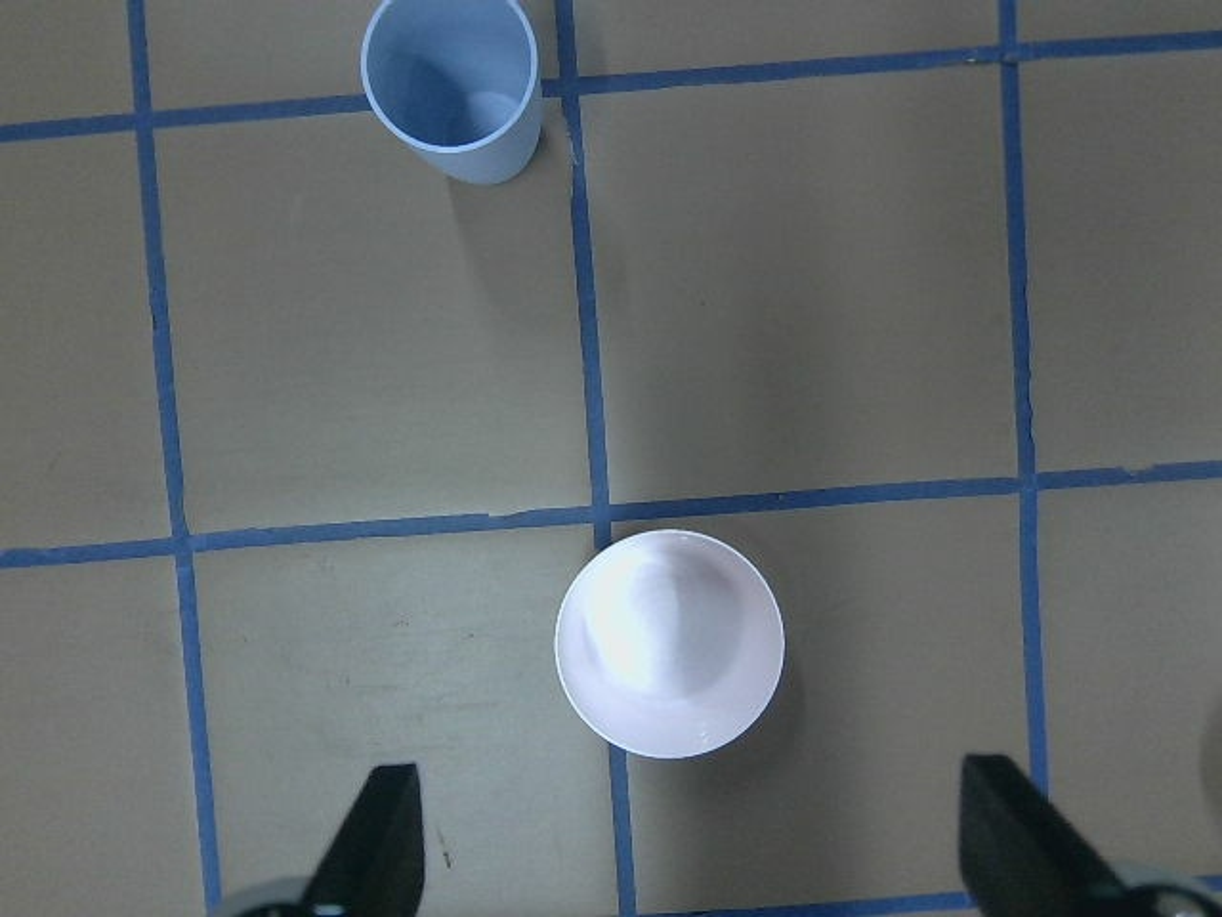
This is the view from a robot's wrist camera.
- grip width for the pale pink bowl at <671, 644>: 12 cm
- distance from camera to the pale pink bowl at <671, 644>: 49 cm
